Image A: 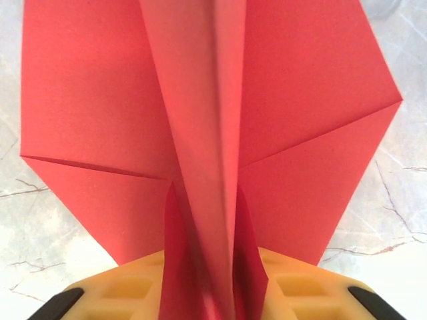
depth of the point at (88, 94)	8.2 centimetres.
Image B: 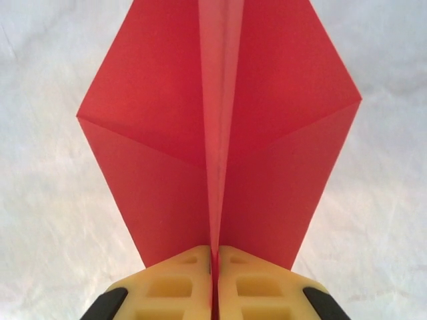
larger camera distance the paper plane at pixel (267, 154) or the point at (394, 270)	The point at (394, 270).
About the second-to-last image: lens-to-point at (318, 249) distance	9.5 centimetres.
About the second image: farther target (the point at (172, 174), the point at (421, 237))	The point at (421, 237).
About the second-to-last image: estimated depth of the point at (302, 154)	8.9 centimetres.
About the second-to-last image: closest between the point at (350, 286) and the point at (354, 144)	The point at (350, 286).
